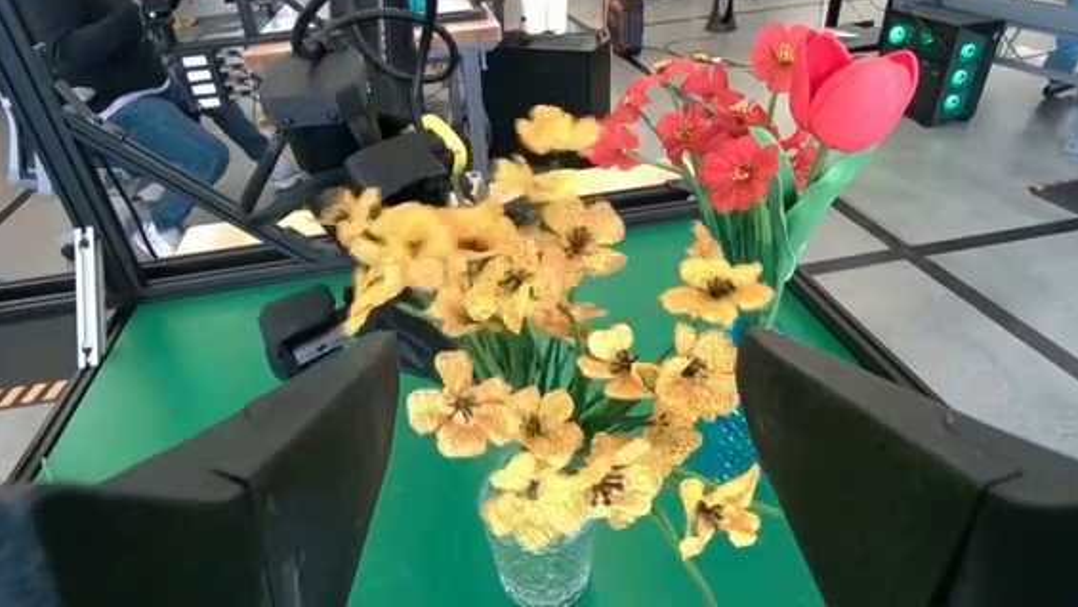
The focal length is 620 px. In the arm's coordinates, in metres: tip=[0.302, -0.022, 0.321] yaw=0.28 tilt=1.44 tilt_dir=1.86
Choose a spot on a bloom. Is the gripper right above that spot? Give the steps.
Bloom: pixel (849, 98)
Spot straight below the gripper: below the picture
Gap right in the picture ~ 0.137 m
Gap up in the picture ~ 0.173 m
Picture right, in the arm's axes = (cos(yaw), sin(yaw)) = (cos(0.28), sin(0.28)) = (0.961, 0.276)
Picture up, in the arm's axes = (-sin(yaw), cos(yaw)) = (-0.276, 0.961)
Move = gap right * picture right + gap up * picture up = 0.137 * (0.961, 0.276) + 0.173 * (-0.276, 0.961) = (0.084, 0.204) m
New position = tip + move = (0.302, -0.022) + (0.084, 0.204) = (0.386, 0.182) m
Length of the move = sqrt(0.084**2 + 0.204**2) = 0.221 m
Lined up (within 0.02 m)? 0.221 >= 0.02, so no
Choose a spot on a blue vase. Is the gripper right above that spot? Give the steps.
Blue vase: pixel (725, 457)
Spot straight below the gripper: below the picture
Gap right in the picture ~ 0.128 m
Gap up in the picture ~ 0.236 m
Picture right, in the arm's axes = (cos(yaw), sin(yaw)) = (cos(0.28), sin(0.28)) = (0.961, 0.276)
Picture up, in the arm's axes = (-sin(yaw), cos(yaw)) = (-0.276, 0.961)
Move = gap right * picture right + gap up * picture up = 0.128 * (0.961, 0.276) + 0.236 * (-0.276, 0.961) = (0.058, 0.262) m
New position = tip + move = (0.302, -0.022) + (0.058, 0.262) = (0.360, 0.240) m
Length of the move = sqrt(0.058**2 + 0.262**2) = 0.268 m
Lined up (within 0.02 m)? 0.268 >= 0.02, so no
